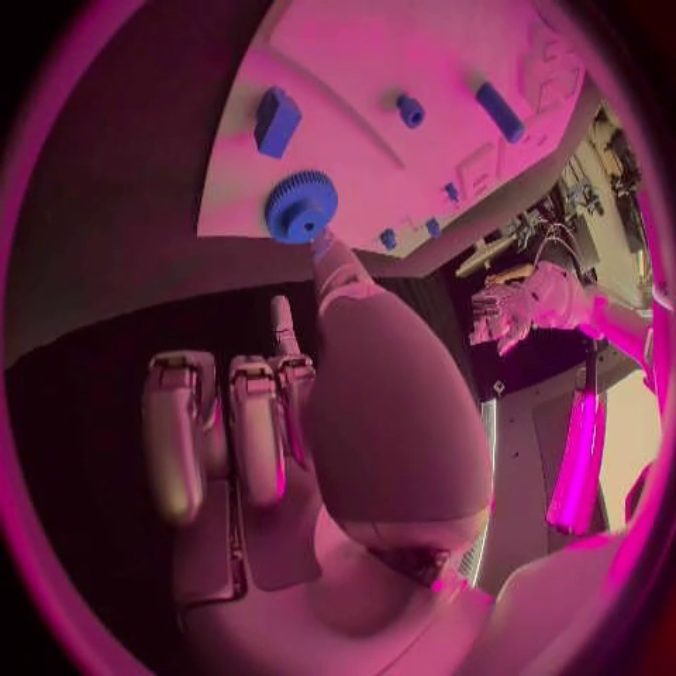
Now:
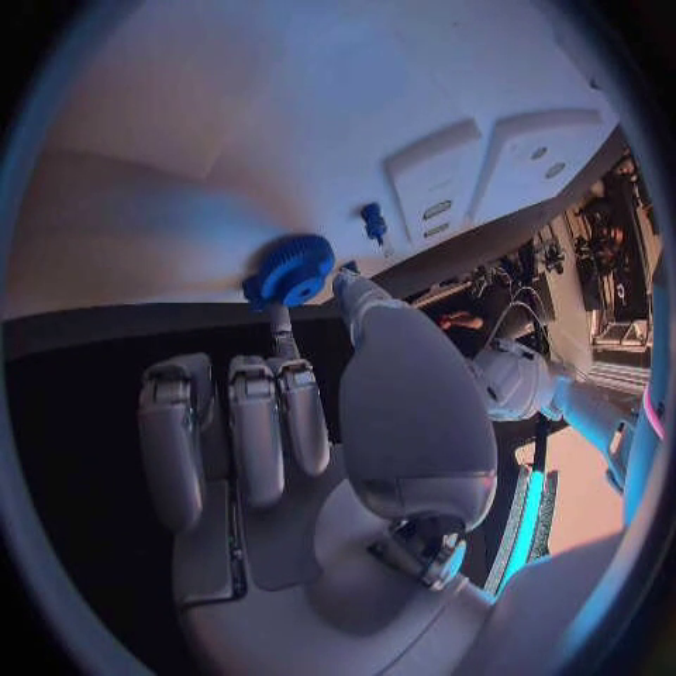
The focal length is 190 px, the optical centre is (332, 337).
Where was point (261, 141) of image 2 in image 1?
[424, 163]
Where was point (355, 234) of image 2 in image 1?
[440, 199]
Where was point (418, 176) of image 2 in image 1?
[471, 168]
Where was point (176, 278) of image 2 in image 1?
[358, 225]
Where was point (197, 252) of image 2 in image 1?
[378, 209]
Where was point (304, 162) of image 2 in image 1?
[432, 169]
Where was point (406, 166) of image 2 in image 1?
[466, 166]
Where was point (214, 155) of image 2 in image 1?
[410, 167]
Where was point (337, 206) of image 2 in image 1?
[437, 186]
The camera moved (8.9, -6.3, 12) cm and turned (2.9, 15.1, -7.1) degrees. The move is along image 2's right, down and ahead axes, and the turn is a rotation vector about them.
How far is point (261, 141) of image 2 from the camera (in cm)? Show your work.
In image 1: (424, 163)
Lens distortion: too large to triangulate
Depth ≈ 5.0 cm
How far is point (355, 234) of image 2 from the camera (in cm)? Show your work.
In image 1: (440, 199)
Lens distortion: too large to triangulate
Depth ≈ 13.8 cm
